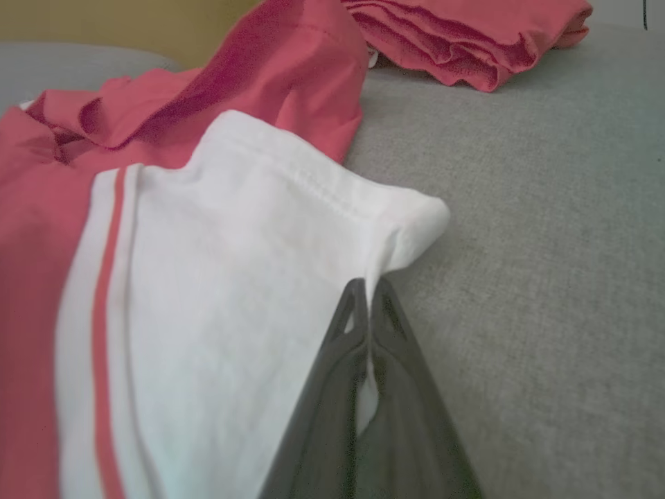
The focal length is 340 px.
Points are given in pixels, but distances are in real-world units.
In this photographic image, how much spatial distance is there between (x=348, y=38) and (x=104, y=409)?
17.1 centimetres

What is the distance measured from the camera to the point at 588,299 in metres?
0.10

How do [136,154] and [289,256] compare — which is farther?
[136,154]

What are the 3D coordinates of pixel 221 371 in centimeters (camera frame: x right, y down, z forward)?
(-3.2, 3.5, 10.0)

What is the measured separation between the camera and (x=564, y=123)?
6.72 inches

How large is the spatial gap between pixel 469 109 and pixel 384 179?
0.08 meters

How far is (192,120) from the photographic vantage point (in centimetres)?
18.6

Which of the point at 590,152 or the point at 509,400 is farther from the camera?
the point at 590,152

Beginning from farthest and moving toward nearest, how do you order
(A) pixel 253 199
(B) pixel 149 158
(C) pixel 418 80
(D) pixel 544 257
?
(C) pixel 418 80 > (B) pixel 149 158 > (A) pixel 253 199 > (D) pixel 544 257

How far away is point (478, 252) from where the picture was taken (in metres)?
0.12

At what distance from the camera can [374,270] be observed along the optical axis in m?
0.11

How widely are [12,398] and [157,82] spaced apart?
0.584 feet

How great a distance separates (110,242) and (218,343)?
6.6cm

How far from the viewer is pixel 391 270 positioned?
4.42 inches

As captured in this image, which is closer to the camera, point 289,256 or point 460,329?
point 460,329

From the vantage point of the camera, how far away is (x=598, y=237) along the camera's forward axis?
11.8cm

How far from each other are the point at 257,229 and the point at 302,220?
1.7 cm

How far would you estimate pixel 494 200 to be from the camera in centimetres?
13.3

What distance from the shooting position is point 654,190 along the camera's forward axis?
13.4 cm

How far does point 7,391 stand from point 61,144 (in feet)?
0.52

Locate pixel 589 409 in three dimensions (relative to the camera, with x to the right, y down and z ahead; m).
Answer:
(0.070, 0.044, 0.082)

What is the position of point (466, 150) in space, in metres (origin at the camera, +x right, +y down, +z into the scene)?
(0.064, -0.047, 0.158)

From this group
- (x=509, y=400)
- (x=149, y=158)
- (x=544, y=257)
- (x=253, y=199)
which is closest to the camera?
(x=509, y=400)
